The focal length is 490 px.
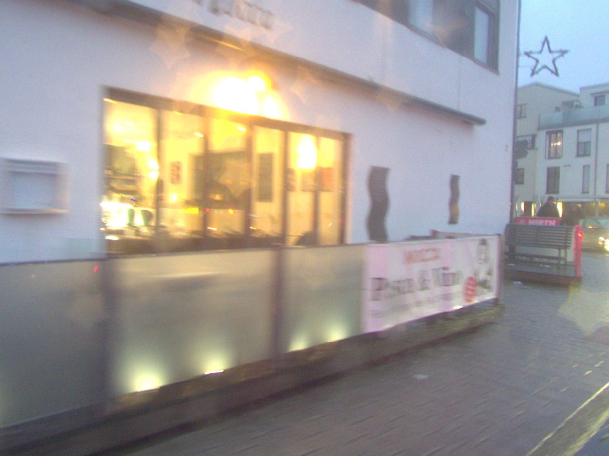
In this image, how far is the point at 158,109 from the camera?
5.42 meters

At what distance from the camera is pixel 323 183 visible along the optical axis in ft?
30.0

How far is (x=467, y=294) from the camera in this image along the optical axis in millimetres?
6083

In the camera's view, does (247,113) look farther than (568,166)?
No

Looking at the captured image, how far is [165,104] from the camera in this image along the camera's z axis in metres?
5.56

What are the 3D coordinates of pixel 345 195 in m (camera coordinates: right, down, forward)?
(0.65, -0.51, 8.16)

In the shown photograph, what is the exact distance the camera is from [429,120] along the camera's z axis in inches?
389

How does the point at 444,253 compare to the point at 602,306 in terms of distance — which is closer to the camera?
the point at 444,253

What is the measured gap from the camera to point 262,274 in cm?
370

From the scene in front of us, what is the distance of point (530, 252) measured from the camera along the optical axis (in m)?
12.5

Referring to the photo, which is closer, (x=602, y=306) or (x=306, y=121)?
(x=306, y=121)

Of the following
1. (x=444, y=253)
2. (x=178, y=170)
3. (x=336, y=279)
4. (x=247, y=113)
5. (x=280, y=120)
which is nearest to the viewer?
(x=336, y=279)

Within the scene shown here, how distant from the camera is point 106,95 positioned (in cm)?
493

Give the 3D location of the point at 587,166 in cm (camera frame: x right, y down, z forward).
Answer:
(2480, -530, 4639)

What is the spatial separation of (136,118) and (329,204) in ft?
13.1

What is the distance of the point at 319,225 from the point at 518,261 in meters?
6.39

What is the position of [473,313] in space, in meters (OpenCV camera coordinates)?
(3.85, 1.90, 11.82)

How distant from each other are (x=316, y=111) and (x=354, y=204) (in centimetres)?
165

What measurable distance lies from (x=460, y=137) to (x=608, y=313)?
4652 mm

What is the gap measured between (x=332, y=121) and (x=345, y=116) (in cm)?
33

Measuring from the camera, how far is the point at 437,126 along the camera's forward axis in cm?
1017

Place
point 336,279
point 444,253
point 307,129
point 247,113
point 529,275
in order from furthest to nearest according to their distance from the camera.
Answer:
point 529,275, point 307,129, point 247,113, point 444,253, point 336,279

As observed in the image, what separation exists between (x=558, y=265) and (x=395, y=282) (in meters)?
8.10
